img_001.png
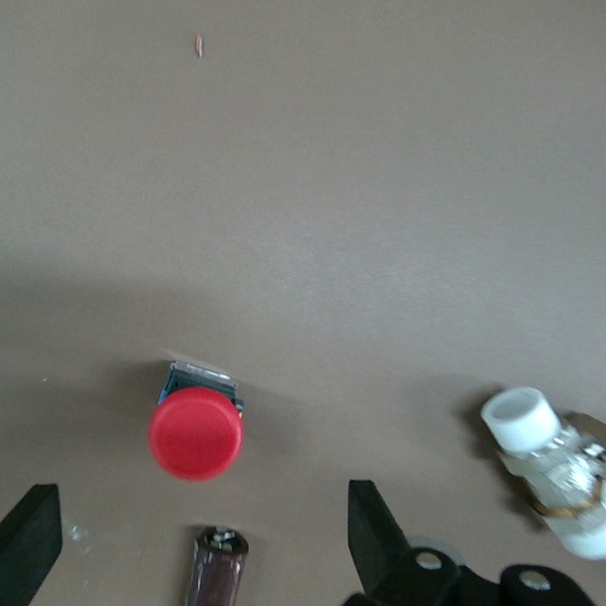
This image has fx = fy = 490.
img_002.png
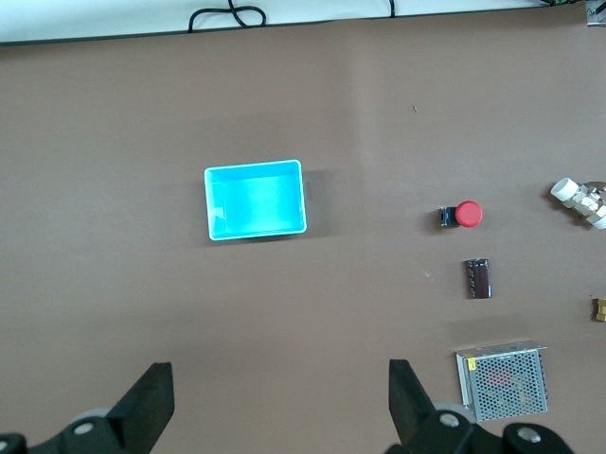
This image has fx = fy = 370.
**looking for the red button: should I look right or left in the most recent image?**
right

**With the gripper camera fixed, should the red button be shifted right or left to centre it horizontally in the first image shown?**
right

